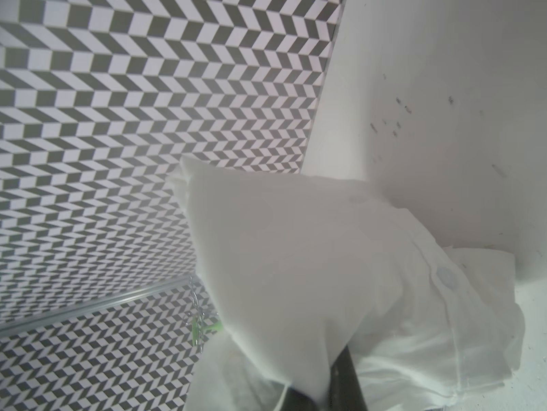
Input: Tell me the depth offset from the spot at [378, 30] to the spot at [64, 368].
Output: 53.3 cm
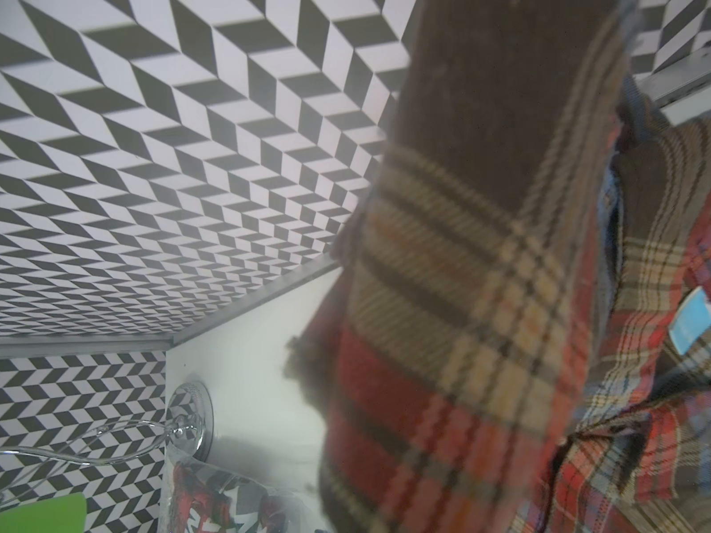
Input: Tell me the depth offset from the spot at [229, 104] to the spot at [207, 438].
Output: 35.9 cm
